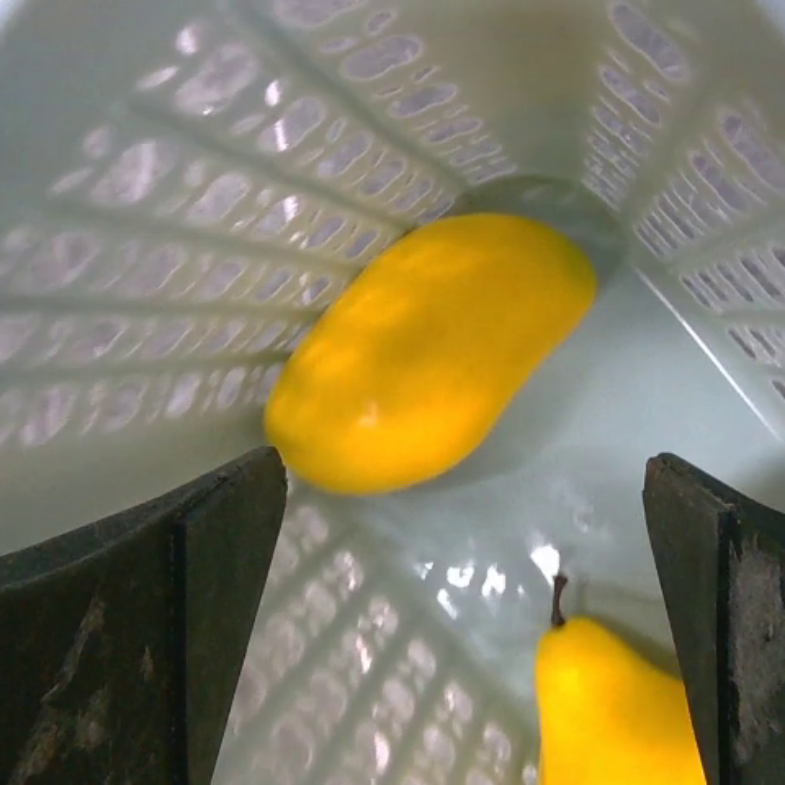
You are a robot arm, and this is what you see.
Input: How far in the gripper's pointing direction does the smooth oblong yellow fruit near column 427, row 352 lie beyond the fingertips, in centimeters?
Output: 4.9 centimeters
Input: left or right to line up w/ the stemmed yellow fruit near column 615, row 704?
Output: Right
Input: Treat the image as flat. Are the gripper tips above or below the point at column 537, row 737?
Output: Above
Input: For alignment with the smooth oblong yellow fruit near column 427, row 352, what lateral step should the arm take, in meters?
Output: Left 0.015 meters
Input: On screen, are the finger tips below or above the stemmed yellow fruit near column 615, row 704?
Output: Above
